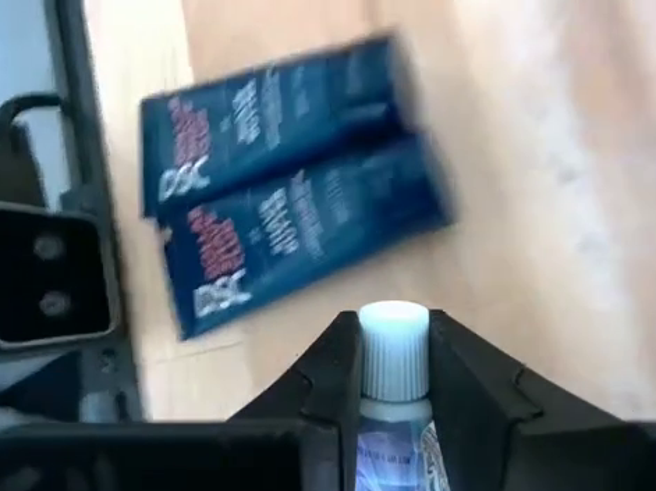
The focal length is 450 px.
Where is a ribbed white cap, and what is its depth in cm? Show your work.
Pixel: (393, 341)
Endpoints: (393, 301), (393, 402)
Apparent span = 402 - 301 = 101 px
True span: about 2.2 cm
Distance = focal length * true span / apparent span = 450 * 2.2 / 101 = 9.8 cm
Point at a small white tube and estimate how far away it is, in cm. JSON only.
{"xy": [393, 376], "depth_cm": 9.2}
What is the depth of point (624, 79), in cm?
12.3
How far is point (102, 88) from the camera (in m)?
0.176
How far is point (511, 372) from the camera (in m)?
0.072
